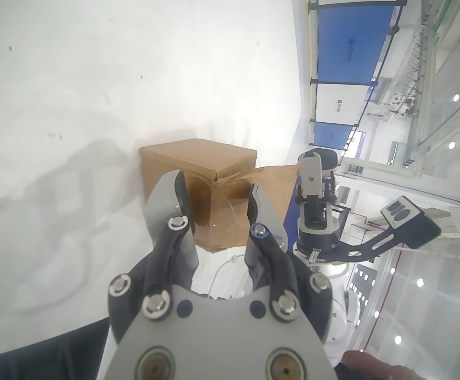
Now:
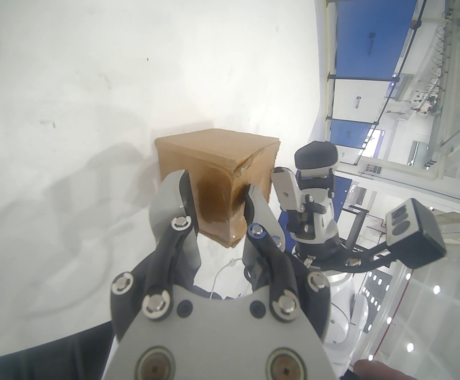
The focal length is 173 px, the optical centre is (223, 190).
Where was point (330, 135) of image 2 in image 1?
[314, 137]
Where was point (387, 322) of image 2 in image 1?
[375, 316]
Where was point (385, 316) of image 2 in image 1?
[372, 310]
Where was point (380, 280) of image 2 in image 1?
[366, 276]
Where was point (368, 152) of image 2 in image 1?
[350, 153]
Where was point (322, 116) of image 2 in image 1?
[305, 119]
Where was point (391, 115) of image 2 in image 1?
[371, 117]
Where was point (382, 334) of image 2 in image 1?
[370, 328]
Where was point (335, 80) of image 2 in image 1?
[318, 85]
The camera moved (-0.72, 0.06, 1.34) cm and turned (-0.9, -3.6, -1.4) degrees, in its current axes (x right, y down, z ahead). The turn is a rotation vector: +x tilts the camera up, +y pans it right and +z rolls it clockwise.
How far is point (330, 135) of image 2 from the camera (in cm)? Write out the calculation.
Same point in image 1: (314, 137)
Lens distortion: small
Corrected for the turn = (314, 137) rotated by (0.9, 3.6, 1.4) degrees = (330, 134)
Disparity in y = 134 − 135 = -1 px, too small to triangulate
Depth ≈ 463.5 cm
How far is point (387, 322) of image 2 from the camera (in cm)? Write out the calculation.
Same point in image 1: (375, 316)
Lens distortion: too large to triangulate
Depth ≈ 460.1 cm
